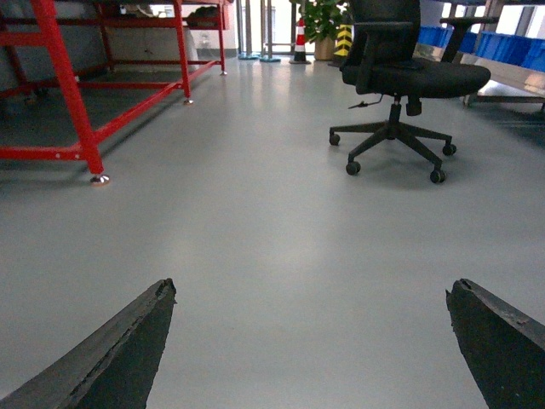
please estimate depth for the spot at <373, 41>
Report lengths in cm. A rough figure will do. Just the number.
136

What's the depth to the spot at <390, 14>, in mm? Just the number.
1628

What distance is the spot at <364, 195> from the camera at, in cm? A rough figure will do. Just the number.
142

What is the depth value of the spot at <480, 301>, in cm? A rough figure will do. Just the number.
8

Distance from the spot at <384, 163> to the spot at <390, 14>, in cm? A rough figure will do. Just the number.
71

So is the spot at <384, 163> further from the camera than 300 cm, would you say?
No

